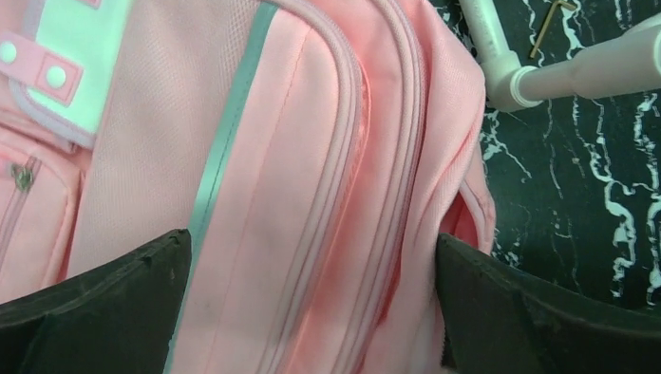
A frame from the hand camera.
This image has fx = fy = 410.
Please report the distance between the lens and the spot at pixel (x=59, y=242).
approximately 23.3 cm
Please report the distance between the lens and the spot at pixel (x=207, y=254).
approximately 15.8 cm
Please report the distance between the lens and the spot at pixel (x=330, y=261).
approximately 15.3 cm
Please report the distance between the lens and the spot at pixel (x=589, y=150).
approximately 40.6 cm
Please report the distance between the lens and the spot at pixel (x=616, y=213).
approximately 41.4 cm
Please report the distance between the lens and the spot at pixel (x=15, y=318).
approximately 6.7 cm
